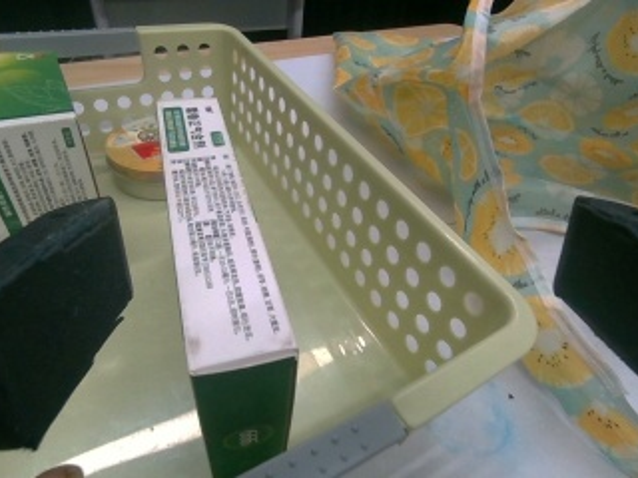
The estimated distance from the long narrow box near [218, 269] to the small round tin near [136, 154] is 18.9 cm.
The Euclidean distance from the spot at [463, 311] to the spot at [298, 413] measures 8.7 cm.
Measured in 3D, the distance from the spot at [54, 28] to the spot at [585, 174] is 167.7 cm.
